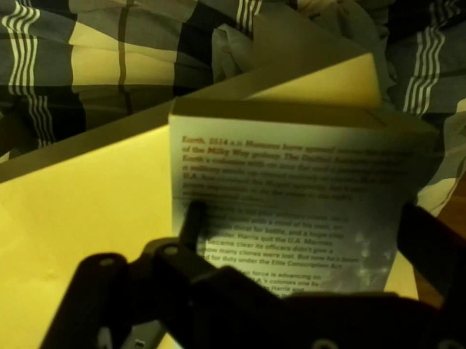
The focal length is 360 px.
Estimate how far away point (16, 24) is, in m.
0.526
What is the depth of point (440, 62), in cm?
52.3
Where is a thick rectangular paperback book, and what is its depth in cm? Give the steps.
Pixel: (302, 171)
Edge pixels: (172, 191), (401, 207)
Size in pixels = √((401 - 172)² + (207 - 191)²) = 230 px
True size ≈ 9.9 cm
Distance from the camera = focal length × true size / size in pixels = 360 × 9.9 / 230 = 15.5 cm
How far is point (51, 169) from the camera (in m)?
0.181
